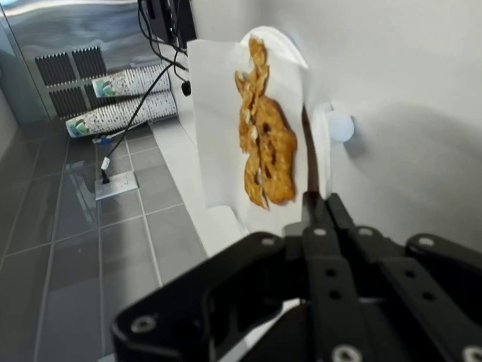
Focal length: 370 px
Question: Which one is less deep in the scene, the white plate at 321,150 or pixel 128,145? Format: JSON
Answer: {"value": "white plate at 321,150"}

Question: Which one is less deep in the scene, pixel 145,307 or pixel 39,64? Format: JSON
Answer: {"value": "pixel 145,307"}

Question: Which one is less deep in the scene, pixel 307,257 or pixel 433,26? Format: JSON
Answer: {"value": "pixel 307,257"}

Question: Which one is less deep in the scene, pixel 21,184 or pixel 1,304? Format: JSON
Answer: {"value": "pixel 1,304"}

